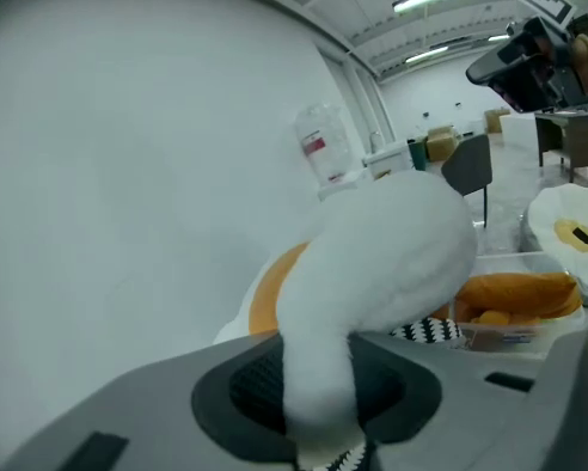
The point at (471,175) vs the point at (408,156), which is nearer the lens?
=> the point at (471,175)
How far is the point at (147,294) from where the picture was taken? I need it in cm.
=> 45.1 cm
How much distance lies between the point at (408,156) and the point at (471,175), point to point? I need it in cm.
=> 96.0 cm
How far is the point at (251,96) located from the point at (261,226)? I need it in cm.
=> 71.0 cm
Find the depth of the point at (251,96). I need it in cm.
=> 82.4 cm
